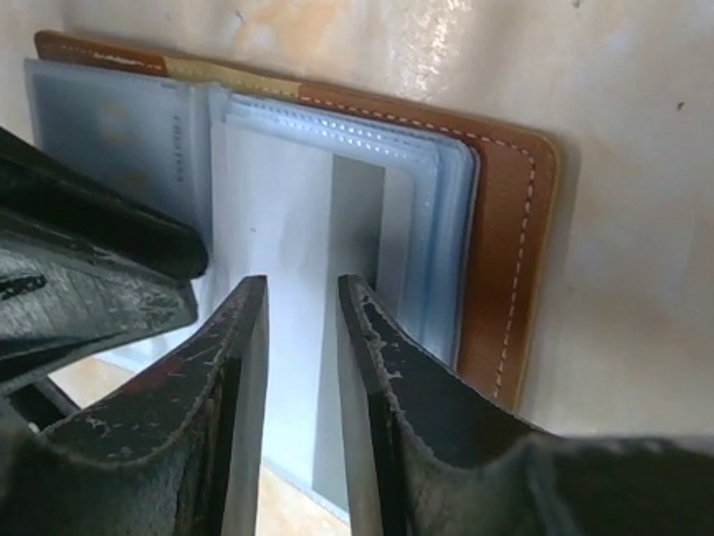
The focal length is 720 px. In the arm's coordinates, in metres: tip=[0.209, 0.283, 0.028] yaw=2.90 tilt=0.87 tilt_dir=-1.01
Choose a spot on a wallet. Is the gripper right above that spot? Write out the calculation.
Wallet: pixel (514, 153)
Going straight down, the gripper lands at: (353, 266)
Gap right in the image ~ 0.037 m
Gap up in the image ~ 0.033 m
Image right, in the arm's axes = (cos(yaw), sin(yaw)) = (cos(2.90), sin(2.90)) = (-0.971, 0.239)
Image up, in the arm's axes = (-sin(yaw), cos(yaw)) = (-0.239, -0.971)
Move = gap right * image right + gap up * image up = 0.037 * (-0.971, 0.239) + 0.033 * (-0.239, -0.971) = (-0.044, -0.023) m
Goal = tip + move = (0.209, 0.283) + (-0.044, -0.023) = (0.165, 0.260) m
Distance to move = sqrt((-0.044)**2 + (-0.023)**2) = 0.050 m
Lined up (within 0.02 m)? 0.050 >= 0.02, so no
